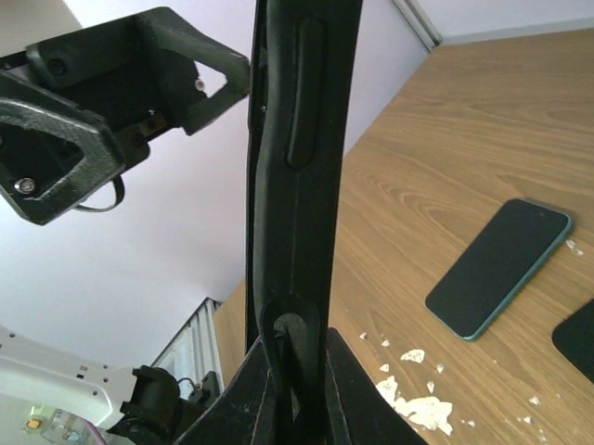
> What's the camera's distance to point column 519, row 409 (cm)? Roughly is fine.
~28 cm
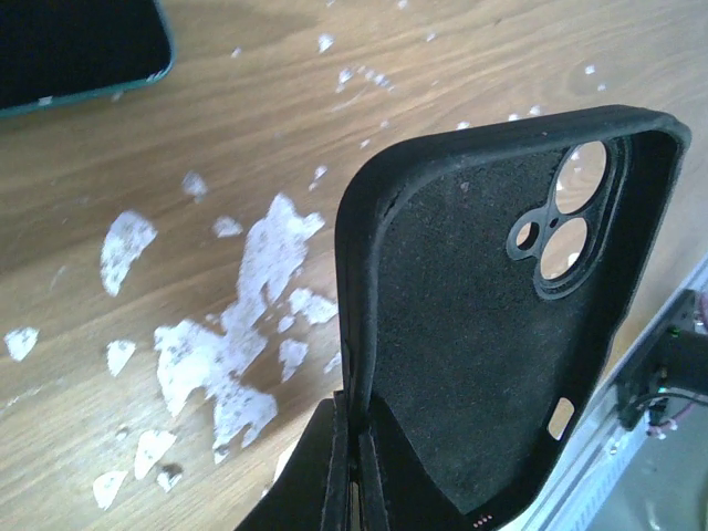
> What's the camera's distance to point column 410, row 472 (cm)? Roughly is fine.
~6 cm
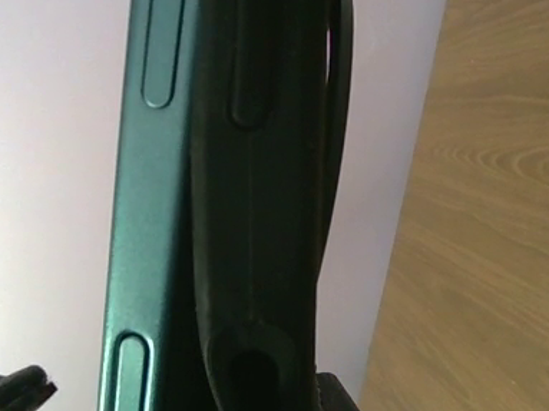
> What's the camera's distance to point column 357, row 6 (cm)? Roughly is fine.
~72 cm
